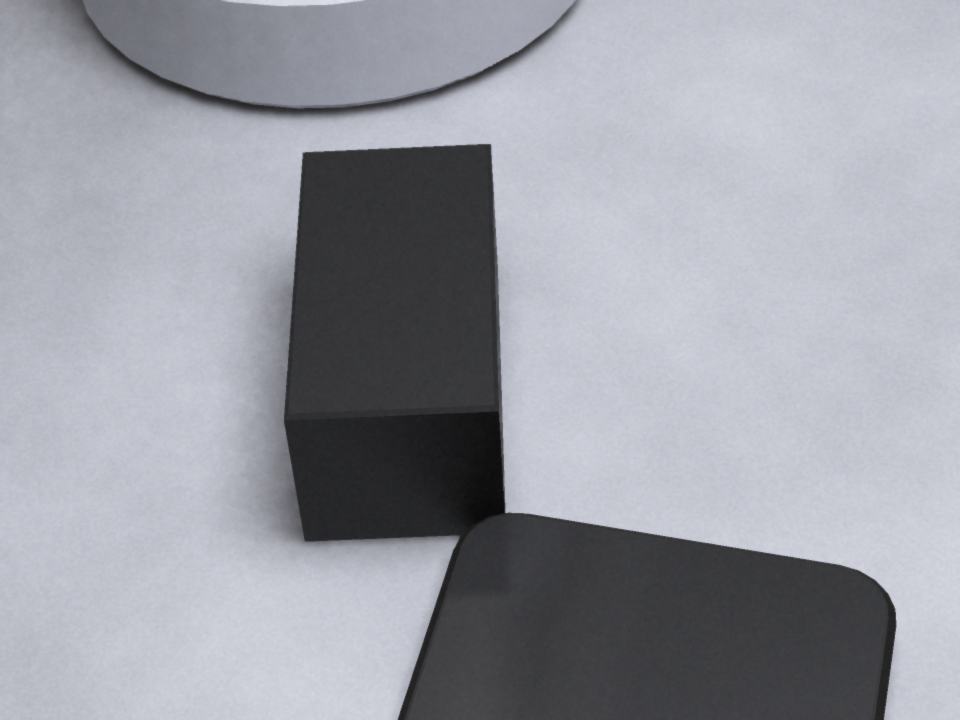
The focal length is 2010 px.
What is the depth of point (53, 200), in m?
0.434
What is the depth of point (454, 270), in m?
0.363
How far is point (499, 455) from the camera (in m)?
0.348
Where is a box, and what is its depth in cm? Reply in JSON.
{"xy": [395, 344], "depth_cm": 35.1}
